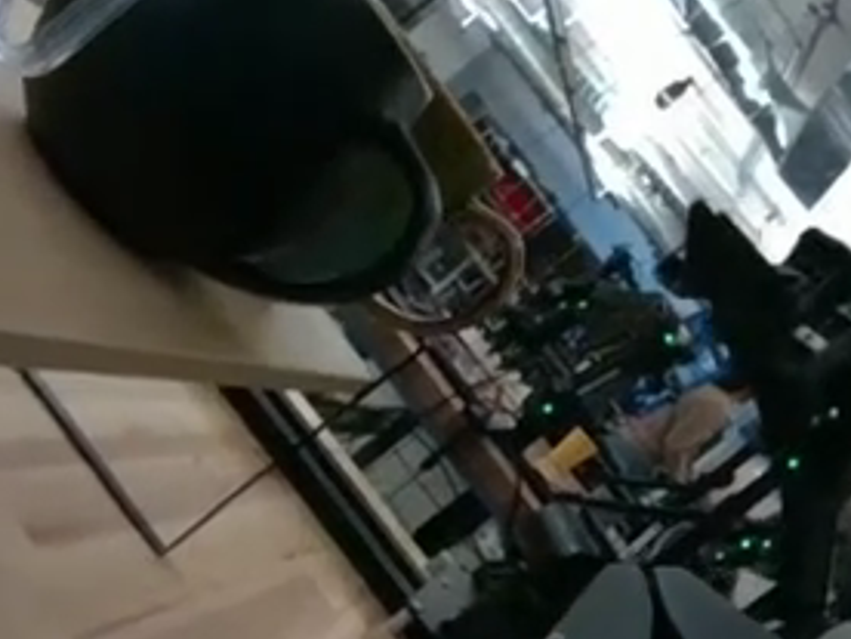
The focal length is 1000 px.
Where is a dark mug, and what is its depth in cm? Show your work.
Location: (217, 121)
Edges: (127, 246), (371, 1)
Span in the image = sqrt((371 - 127)^2 + (246 - 1)^2) = 346 px
Actual span ≈ 10.8 cm
Distance = focal length * actual span / span in the image = 1000 * 10.8 / 346 = 31.2 cm
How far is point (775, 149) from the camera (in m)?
4.832
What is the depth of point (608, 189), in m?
5.012
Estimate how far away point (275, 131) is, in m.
0.301
